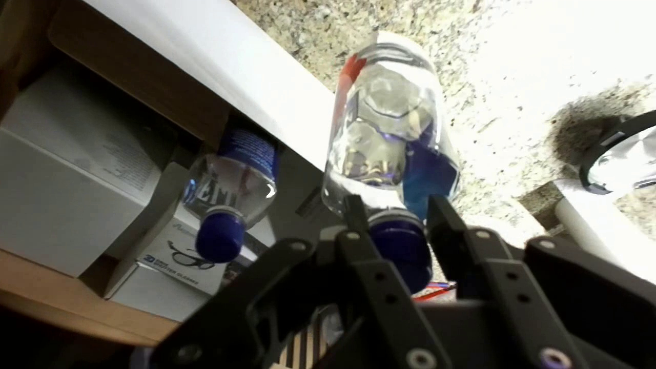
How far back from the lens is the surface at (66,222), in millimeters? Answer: about 379 millimetres
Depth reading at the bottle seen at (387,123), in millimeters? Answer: about 187 millimetres
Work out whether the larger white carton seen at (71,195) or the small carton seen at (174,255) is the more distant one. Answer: the small carton
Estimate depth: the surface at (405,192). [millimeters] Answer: about 176 millimetres
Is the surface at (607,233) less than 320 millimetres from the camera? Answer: no
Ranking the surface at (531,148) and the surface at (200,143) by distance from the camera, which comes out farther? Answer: the surface at (531,148)
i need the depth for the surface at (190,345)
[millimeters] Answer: about 81 millimetres
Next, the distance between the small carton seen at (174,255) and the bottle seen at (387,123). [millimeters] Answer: about 327 millimetres
